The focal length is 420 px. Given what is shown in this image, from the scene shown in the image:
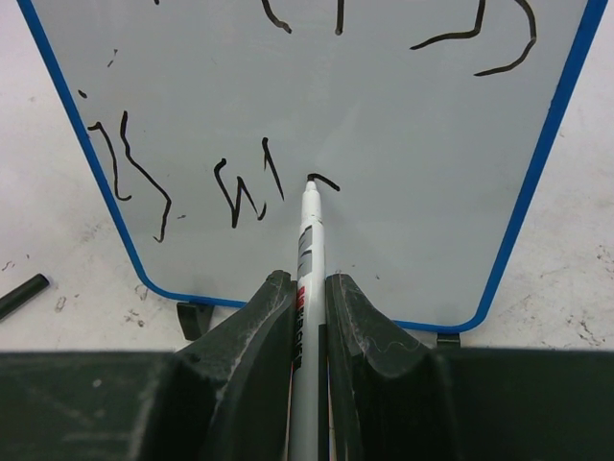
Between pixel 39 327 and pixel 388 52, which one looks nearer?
pixel 388 52

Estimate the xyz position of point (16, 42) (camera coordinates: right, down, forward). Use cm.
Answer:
(-33.3, -21.6, 48.2)

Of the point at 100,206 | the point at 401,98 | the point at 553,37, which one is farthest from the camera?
the point at 100,206

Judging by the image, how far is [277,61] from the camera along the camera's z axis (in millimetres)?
160

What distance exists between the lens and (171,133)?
192mm

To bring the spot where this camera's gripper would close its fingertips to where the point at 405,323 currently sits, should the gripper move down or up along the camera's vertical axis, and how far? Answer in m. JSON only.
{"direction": "down", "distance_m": 0.036}

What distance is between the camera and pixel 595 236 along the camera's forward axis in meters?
0.285

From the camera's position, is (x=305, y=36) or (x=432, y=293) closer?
(x=305, y=36)

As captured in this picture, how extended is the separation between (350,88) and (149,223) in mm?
137

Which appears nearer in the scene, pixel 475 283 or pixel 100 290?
pixel 475 283

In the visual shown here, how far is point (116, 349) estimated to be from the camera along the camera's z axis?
27.8 cm

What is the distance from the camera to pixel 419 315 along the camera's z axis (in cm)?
23.7

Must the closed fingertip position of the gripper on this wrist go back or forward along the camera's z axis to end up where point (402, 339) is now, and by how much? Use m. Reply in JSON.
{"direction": "back", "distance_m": 0.066}

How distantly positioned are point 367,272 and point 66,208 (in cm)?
26.3

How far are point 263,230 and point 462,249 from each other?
101mm

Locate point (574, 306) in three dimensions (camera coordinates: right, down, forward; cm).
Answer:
(17.2, 4.9, 26.0)

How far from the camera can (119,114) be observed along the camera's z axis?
190 mm

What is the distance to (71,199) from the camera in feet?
1.146

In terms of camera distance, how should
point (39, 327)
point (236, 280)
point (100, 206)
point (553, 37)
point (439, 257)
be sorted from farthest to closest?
point (100, 206) > point (39, 327) > point (236, 280) > point (439, 257) > point (553, 37)

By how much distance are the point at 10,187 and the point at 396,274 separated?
34.1 cm

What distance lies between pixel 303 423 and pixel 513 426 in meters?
0.077

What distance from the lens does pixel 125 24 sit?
162mm

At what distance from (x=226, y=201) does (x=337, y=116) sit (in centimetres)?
7.5

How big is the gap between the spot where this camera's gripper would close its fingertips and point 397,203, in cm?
6.5

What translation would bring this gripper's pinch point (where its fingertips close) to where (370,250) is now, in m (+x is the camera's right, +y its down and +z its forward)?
(0.031, -0.008, 0.063)

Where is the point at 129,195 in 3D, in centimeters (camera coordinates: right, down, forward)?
(-9.3, -1.9, 22.2)

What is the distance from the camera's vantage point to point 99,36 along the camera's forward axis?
0.168m
